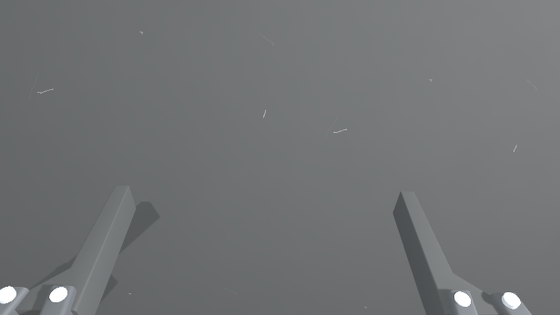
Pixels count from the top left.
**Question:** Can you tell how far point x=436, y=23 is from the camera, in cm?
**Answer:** That's 27.6 centimetres.

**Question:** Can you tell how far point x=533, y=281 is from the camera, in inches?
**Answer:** Close to 14.5 inches.

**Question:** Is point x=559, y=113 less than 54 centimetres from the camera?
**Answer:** yes

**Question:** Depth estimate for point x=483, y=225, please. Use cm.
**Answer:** Around 33.9 centimetres.

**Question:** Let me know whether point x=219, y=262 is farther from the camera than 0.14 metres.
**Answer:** yes

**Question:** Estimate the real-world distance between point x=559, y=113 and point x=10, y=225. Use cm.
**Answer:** I'd say 46.0 centimetres.

